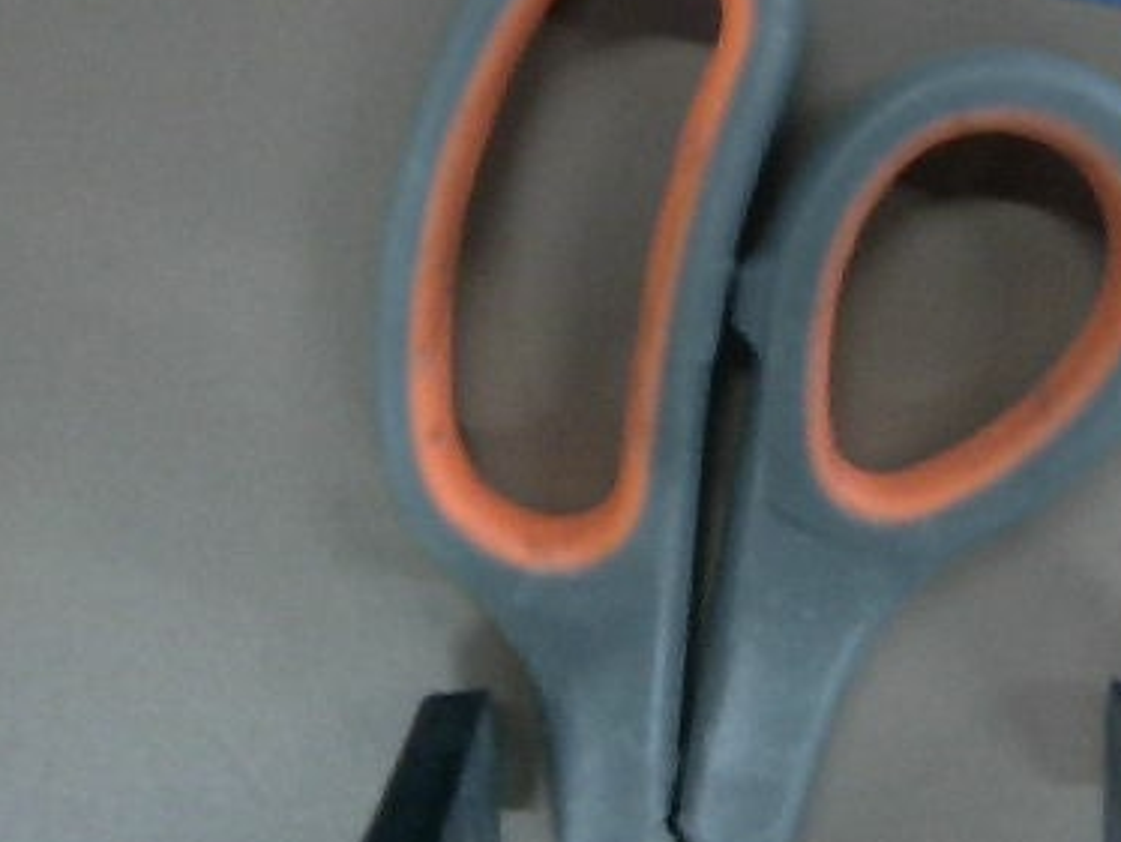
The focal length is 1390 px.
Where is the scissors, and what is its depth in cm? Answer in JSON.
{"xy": [675, 795], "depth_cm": 14.7}
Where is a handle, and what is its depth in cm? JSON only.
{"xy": [588, 585], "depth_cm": 14.0}
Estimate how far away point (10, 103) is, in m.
0.14
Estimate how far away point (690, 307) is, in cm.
13.7
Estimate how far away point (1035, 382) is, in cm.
14.6
